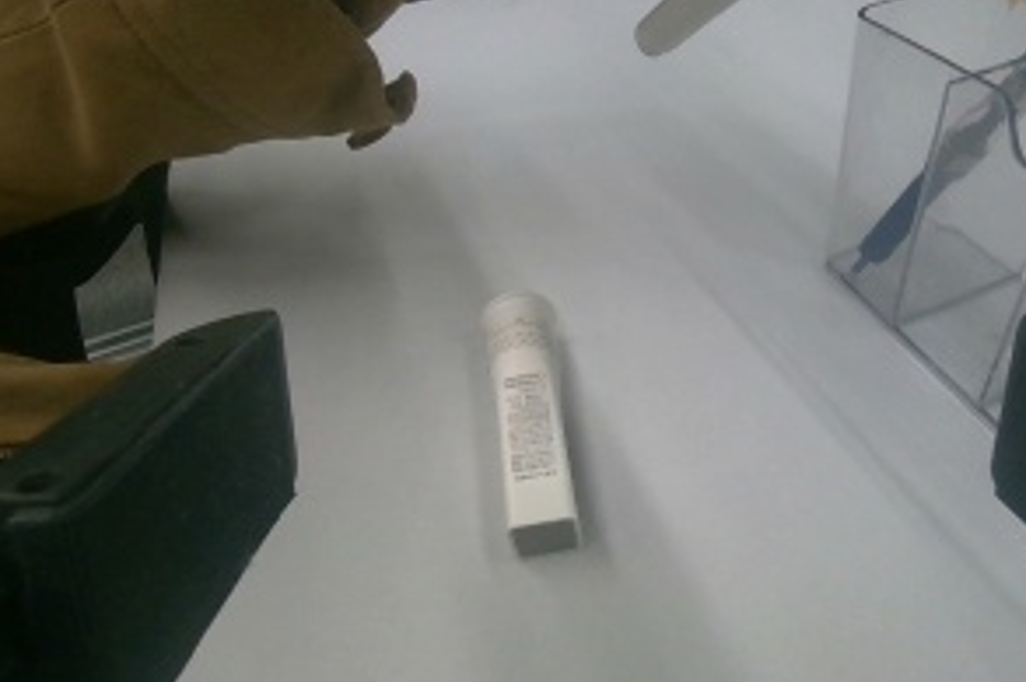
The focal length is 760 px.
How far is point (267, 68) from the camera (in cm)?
26.8
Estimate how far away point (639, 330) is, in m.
0.283
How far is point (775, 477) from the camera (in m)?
0.231
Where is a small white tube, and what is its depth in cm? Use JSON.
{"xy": [516, 316], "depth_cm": 25.9}
